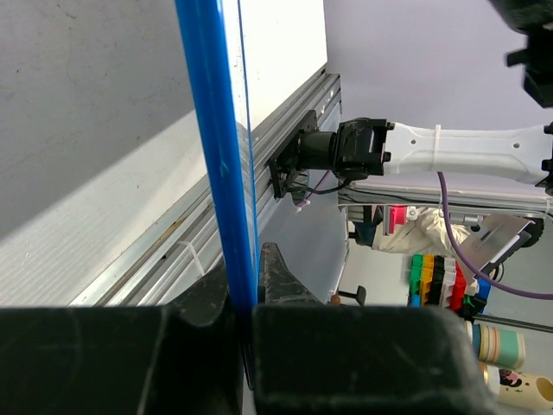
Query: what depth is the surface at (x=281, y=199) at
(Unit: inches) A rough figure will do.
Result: It's roughly 21 inches from the lens.
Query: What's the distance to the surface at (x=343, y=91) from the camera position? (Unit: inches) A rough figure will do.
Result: About 30 inches from the camera.
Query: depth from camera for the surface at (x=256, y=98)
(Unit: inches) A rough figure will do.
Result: The depth is 17 inches.
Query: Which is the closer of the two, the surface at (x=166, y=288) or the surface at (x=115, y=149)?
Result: The surface at (x=115, y=149), by the look of it.
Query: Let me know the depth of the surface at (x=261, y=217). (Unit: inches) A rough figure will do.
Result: 19 inches from the camera.
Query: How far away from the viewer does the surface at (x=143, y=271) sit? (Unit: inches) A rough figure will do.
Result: It's roughly 11 inches from the lens.
